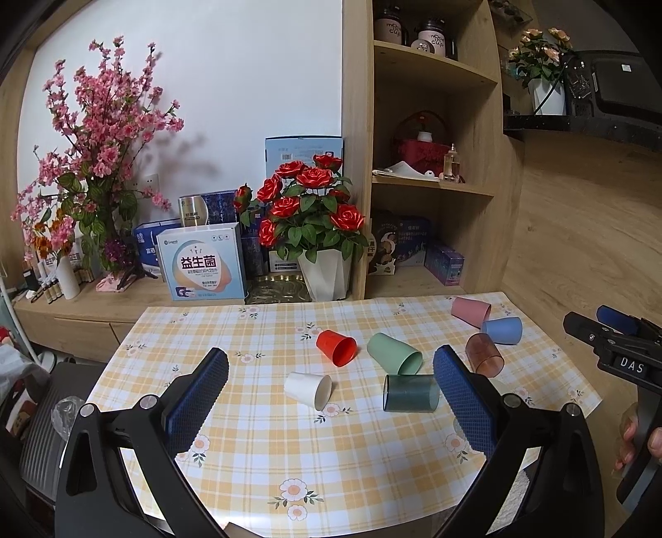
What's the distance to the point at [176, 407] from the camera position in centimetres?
6 centimetres
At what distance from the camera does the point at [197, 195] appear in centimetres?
74 centimetres
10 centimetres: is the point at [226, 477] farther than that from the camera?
Yes
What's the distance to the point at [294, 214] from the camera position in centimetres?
56 centimetres
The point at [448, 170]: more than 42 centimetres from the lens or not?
Yes
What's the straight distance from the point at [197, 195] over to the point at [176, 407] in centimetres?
83 centimetres
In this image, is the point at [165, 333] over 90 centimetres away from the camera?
No
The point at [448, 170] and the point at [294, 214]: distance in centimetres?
50 centimetres
